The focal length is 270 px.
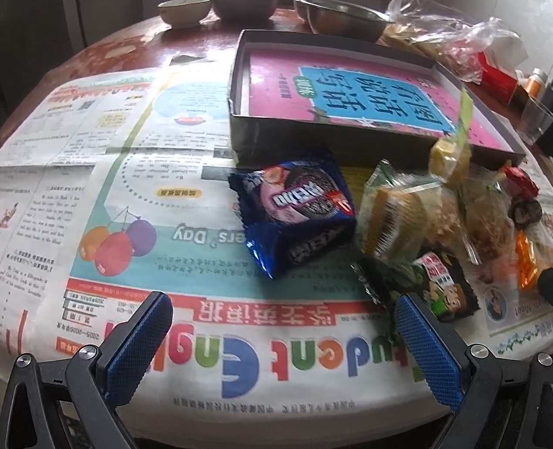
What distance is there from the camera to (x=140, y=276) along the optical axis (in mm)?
135

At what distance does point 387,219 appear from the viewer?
0.114 metres

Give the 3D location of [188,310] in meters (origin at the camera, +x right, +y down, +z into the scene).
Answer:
(-0.045, 0.044, 0.128)

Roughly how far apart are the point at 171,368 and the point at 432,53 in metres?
0.575

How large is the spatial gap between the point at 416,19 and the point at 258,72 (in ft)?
1.162

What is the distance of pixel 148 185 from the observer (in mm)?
171

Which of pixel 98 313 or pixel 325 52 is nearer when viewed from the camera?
pixel 98 313

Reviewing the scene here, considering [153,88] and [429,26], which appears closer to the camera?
[153,88]

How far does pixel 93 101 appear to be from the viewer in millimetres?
241

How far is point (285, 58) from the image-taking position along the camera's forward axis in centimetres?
29.1

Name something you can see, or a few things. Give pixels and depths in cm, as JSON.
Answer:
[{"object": "blue cookie packet", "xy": [299, 213], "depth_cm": 13.3}]

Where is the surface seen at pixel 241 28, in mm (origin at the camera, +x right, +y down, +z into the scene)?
(-71, -374, 413)

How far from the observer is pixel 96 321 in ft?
0.380

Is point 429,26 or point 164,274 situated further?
point 429,26

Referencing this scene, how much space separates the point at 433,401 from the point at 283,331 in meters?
0.096

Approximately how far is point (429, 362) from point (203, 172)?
172 millimetres

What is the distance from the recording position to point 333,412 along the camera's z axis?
4.11 inches

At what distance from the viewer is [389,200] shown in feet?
0.368
